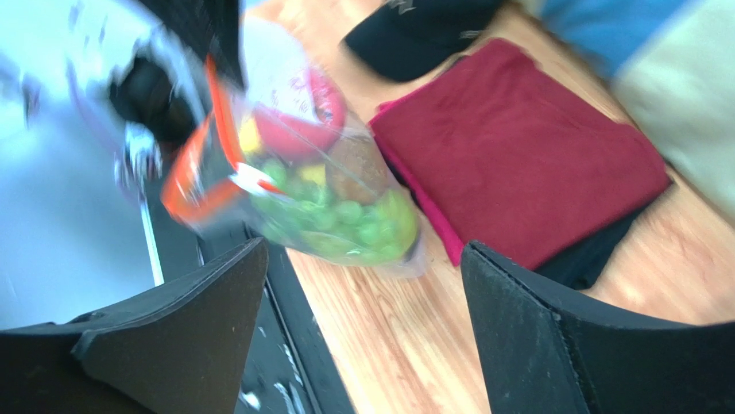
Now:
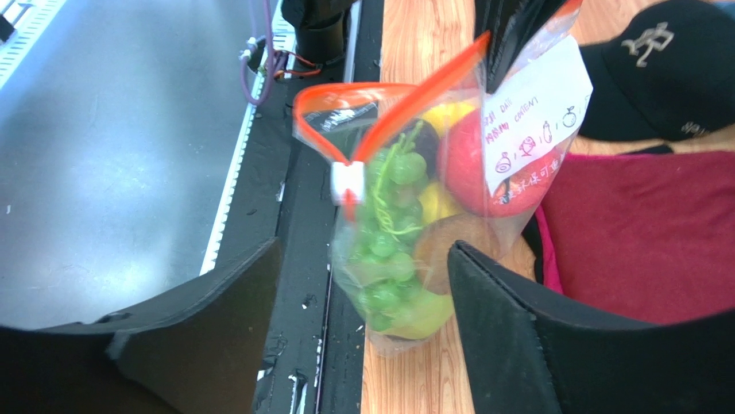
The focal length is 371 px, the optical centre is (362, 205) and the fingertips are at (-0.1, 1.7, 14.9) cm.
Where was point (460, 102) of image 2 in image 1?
[244, 117]
